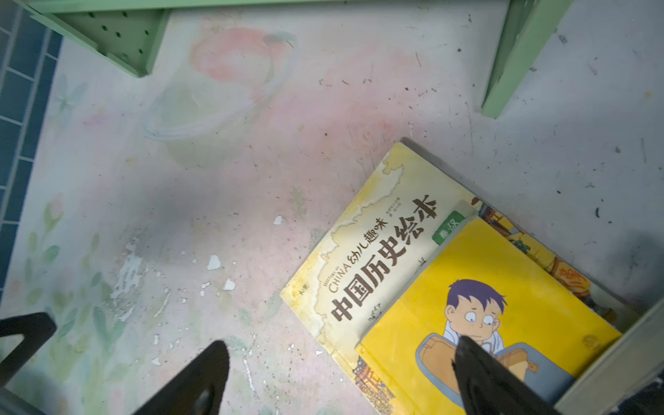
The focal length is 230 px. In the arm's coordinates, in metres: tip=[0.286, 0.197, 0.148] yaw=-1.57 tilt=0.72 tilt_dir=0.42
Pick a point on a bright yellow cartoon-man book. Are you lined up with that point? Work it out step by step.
Bright yellow cartoon-man book: pixel (482, 294)
Going straight down, the gripper lands at: (382, 299)
Offset right in the image ≈ 0.078 m
Offset up in the image ≈ 0.010 m
Image right, in the arm's axes = (cos(yaw), sin(yaw)) = (cos(-1.57), sin(-1.57)) = (0.001, -1.000)
Image up, in the arm's axes = (-sin(yaw), cos(yaw)) = (1.000, 0.001)
Move = offset right × image right + offset up × image up = 0.078 × (0.001, -1.000) + 0.010 × (1.000, 0.001) = (0.010, -0.078) m
New position = tip + move = (0.286, 0.197) + (0.010, -0.078) = (0.296, 0.119) m
Distance to move = √(0.010² + (-0.078)²) = 0.079 m
Lined up (within 0.02 m)? 0.079 ≥ 0.02, so no
